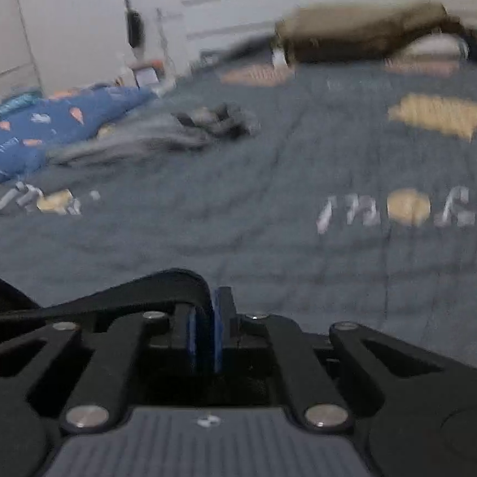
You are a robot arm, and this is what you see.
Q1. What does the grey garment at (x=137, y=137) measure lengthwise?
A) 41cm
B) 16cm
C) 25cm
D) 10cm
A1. A)

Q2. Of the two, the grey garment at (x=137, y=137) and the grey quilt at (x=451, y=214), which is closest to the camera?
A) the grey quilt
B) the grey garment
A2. A)

